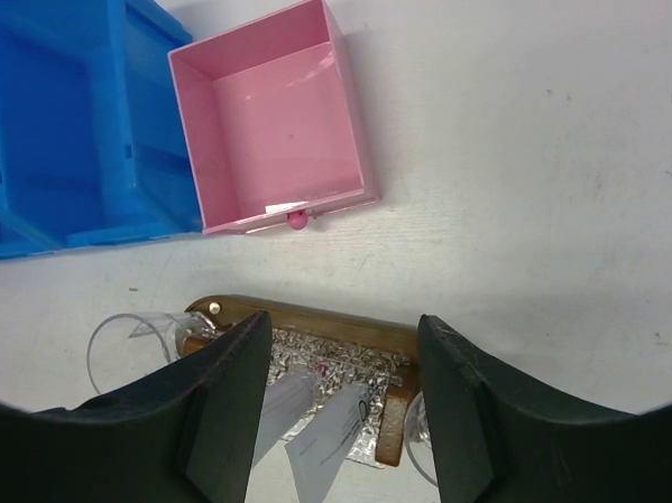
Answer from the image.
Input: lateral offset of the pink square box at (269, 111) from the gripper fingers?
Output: 3.1 in left
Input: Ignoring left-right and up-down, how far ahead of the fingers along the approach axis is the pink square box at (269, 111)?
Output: 12.6 in
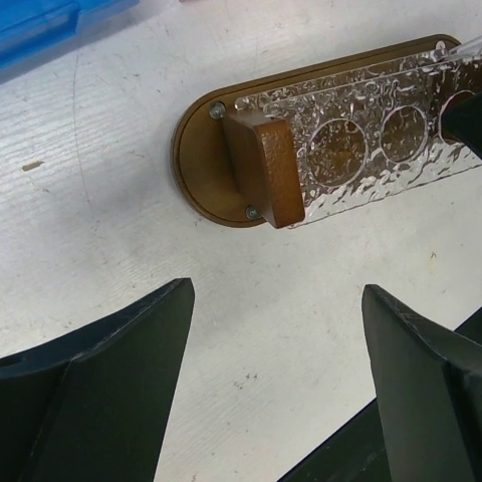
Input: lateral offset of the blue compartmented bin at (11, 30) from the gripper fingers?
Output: 5.2 in left
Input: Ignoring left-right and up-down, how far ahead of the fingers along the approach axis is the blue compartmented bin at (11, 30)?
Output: 4.7 in
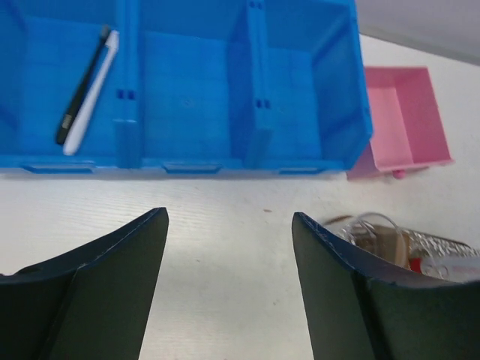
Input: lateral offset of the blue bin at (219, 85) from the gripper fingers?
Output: 1.2 in left
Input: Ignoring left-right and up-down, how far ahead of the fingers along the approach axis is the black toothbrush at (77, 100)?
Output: 9.6 in
